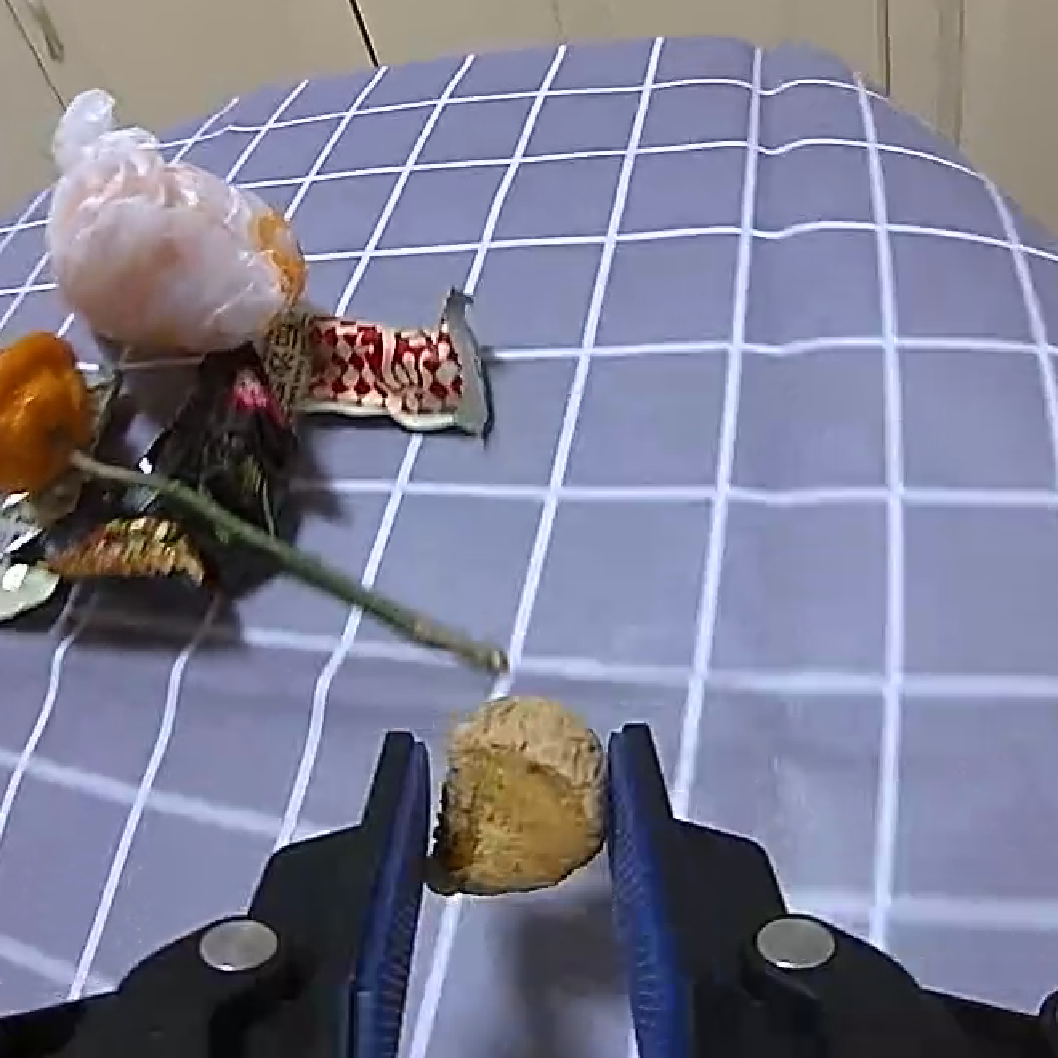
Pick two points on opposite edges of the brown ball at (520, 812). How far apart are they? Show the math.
Physical size ≈ 2.4 cm
Edge pixels: (520, 698), (520, 890)
Apparent size = 890 − 698 = 192 px
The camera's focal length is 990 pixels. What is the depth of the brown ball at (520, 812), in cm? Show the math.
Distance from the camera = focal length × physical size ÷ apparent size = 990 × 2.4 ÷ 192 = 12.4 cm
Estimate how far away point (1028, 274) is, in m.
0.20
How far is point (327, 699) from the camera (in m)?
0.18
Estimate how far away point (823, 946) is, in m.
0.08
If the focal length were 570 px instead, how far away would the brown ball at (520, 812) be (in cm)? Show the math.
Distance from the camera = focal length × physical size ÷ apparent size = 570 × 2.4 ÷ 192 = 7.1 cm
